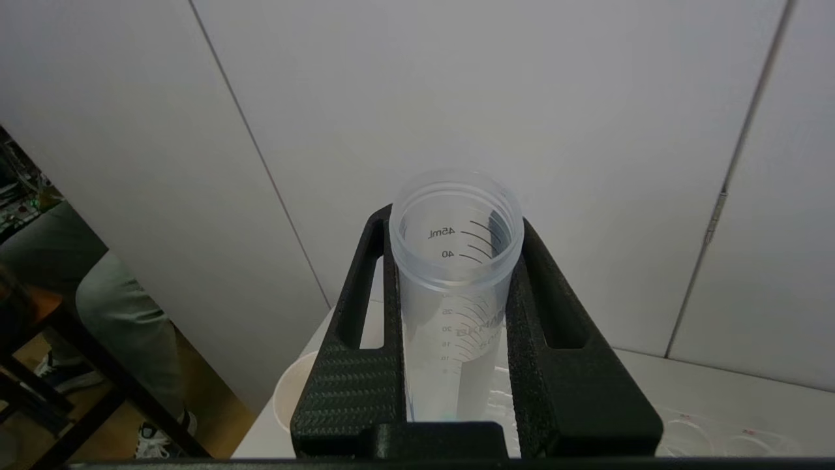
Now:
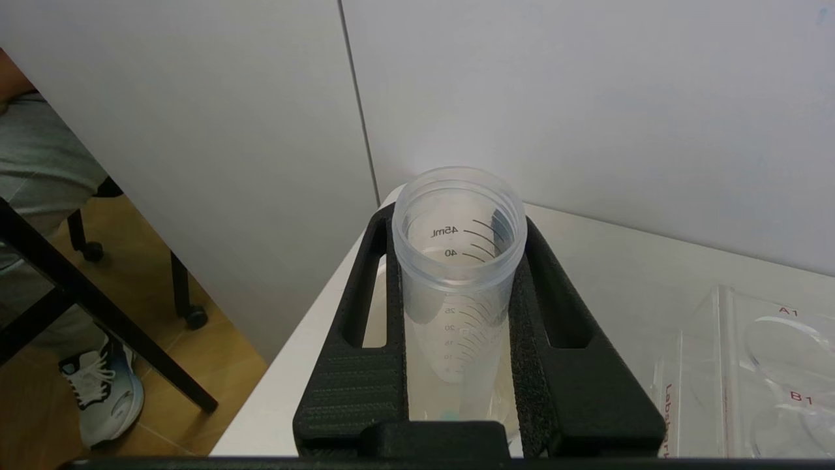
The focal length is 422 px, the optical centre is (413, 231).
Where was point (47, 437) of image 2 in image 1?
out of view
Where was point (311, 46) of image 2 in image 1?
[277, 230]
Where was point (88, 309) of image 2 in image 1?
[135, 403]
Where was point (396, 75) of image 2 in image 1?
[324, 245]
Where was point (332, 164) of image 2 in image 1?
[300, 289]
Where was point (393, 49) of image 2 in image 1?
[319, 233]
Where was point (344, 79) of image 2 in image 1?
[297, 246]
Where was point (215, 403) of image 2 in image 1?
out of view
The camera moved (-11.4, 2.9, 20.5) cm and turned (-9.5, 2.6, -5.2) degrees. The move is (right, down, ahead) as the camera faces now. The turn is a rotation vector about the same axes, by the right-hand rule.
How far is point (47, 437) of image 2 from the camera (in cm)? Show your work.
In image 1: out of view, so can't triangulate
Estimated depth ≈ 103.9 cm
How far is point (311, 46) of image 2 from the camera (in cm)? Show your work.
In image 1: (277, 230)
Lens distortion: small
With the camera's turn undone = (277, 230) rotated by (9.5, -2.6, 5.2) degrees = (257, 145)
Disparity in y = 145 - 46 = 99 px
Pixels from centre = 145 - 231 = -86 px
Depth = (focal length · move down - pixels from centre · move ahead) / disparity = (422 · 2.9 - (-86) · 20.5) / 99 = (1223.8 - (-1763)) / 99 = 2986.8 / 99 = 30.2 cm
